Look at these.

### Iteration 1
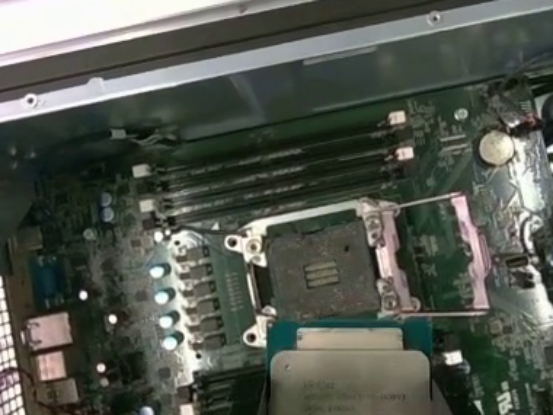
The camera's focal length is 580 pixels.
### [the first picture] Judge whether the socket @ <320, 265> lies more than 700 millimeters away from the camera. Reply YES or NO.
NO.


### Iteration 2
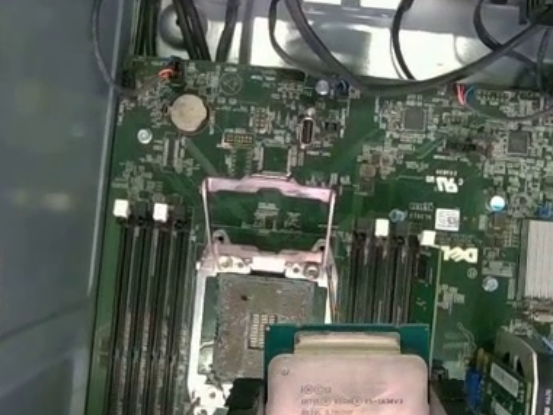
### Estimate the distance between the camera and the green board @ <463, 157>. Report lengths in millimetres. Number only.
310

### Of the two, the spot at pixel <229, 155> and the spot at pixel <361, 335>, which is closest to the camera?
spot at pixel <361, 335>

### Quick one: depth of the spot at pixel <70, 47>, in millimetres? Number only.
255

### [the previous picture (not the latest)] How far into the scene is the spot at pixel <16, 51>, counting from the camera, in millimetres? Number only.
376


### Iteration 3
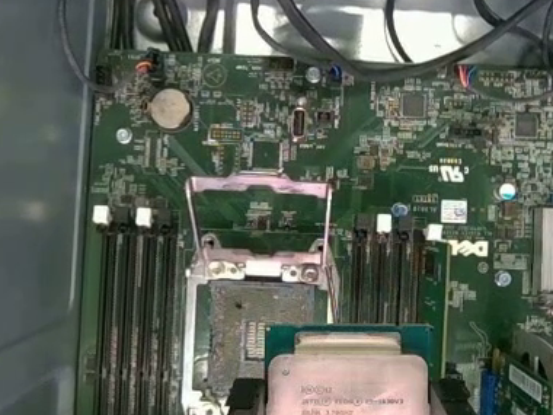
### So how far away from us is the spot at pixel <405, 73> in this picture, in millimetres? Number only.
280

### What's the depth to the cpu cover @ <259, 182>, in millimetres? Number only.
286

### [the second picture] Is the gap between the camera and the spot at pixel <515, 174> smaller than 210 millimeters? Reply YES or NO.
NO.


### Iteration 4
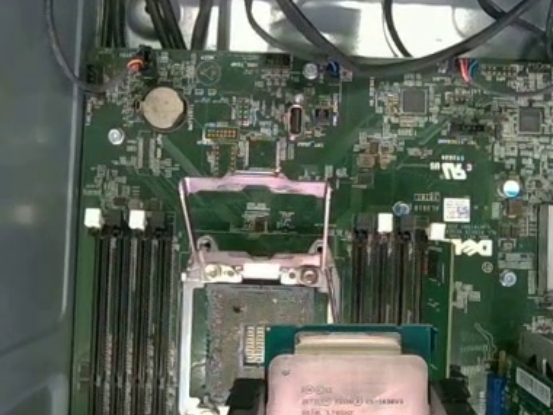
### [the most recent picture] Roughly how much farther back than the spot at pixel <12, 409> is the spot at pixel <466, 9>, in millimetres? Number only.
49

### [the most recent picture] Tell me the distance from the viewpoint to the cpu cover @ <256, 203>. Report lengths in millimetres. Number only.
284


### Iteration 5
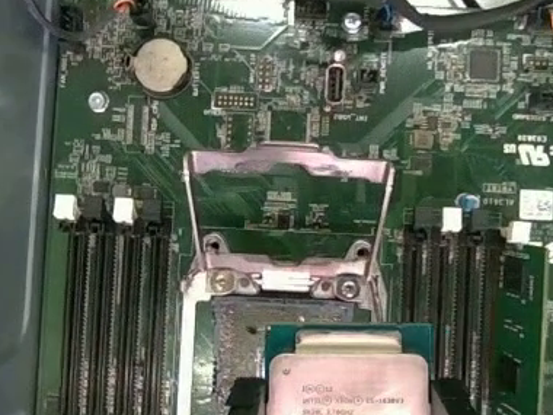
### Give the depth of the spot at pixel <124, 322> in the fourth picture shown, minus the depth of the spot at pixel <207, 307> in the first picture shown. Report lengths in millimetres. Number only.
-49


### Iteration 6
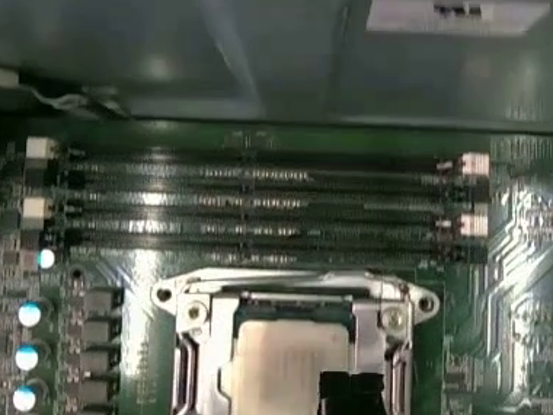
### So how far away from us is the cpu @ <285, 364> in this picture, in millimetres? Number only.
201

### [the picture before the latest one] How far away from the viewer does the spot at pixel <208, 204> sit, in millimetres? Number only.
220

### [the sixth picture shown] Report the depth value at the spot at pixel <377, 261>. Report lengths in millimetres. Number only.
207

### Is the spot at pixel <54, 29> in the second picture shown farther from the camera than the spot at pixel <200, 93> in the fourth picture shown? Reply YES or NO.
NO.

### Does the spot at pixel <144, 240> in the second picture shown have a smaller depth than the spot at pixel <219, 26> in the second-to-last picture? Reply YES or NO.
NO.

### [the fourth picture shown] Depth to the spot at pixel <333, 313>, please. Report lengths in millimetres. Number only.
284

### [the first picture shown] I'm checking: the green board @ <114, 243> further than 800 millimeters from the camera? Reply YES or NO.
NO.

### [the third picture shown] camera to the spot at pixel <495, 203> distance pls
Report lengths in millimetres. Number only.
286

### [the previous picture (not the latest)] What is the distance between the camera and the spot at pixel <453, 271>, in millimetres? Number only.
212

